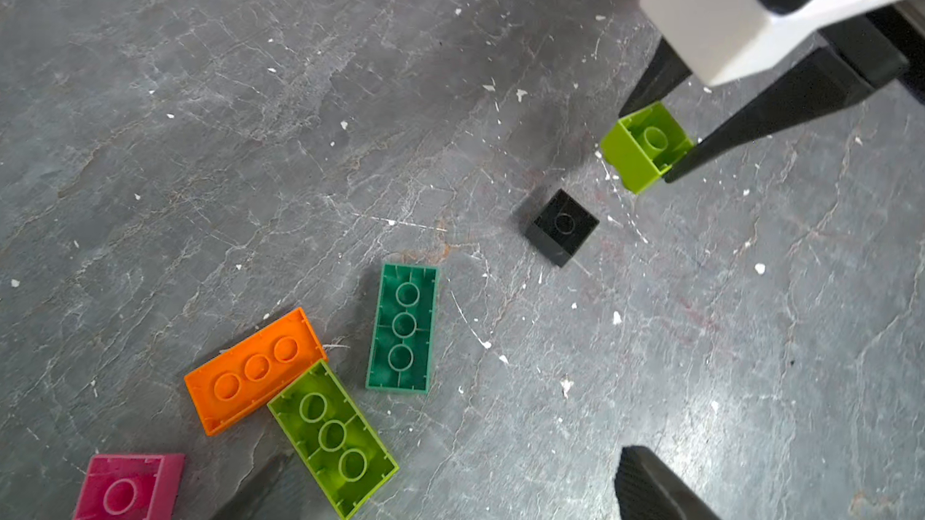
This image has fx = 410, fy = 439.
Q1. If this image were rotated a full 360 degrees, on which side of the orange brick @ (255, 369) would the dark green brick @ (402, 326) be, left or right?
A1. right

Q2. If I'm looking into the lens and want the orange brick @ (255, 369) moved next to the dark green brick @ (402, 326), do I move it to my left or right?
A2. left

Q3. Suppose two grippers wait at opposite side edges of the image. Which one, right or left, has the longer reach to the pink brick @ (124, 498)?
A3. right

